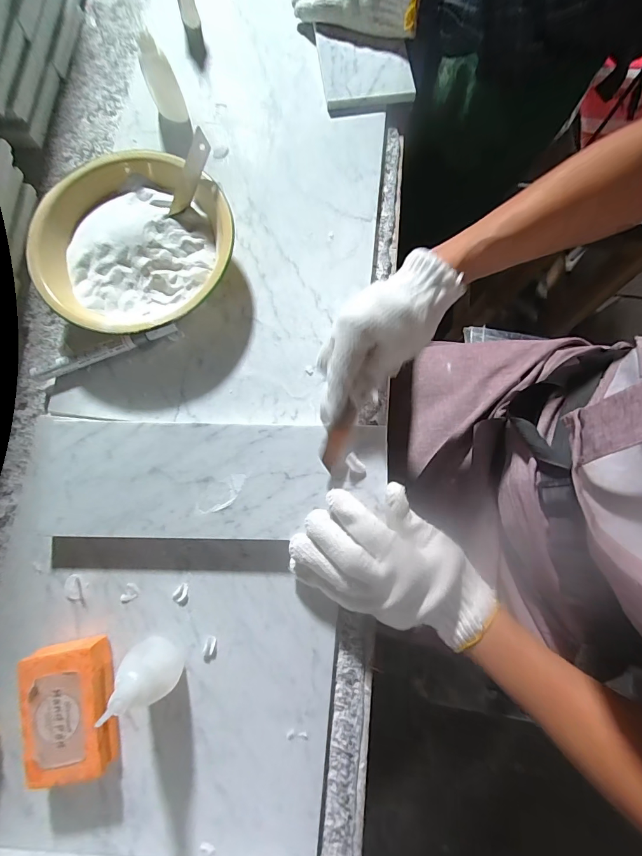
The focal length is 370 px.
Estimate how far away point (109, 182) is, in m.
0.345
